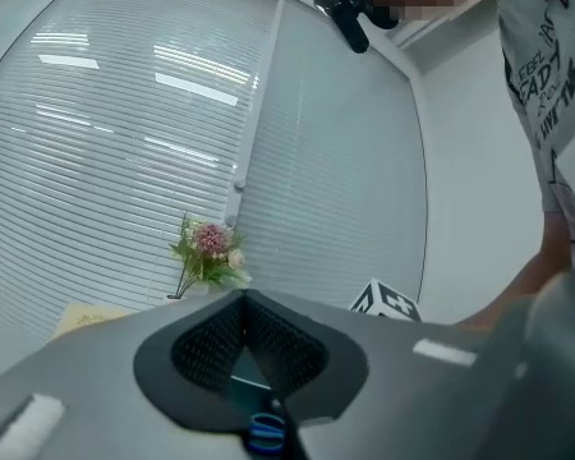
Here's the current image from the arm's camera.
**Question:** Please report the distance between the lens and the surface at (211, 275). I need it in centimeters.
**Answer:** ~38.4 cm

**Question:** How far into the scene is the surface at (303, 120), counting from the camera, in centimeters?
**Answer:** ~64.6 cm

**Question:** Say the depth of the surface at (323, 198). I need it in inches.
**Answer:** ~26.8 in

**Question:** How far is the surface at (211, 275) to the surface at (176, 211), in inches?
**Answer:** ~8.1 in

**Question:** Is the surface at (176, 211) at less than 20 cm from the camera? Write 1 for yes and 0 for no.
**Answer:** 0

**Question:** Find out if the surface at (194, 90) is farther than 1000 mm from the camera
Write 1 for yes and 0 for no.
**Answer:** 0

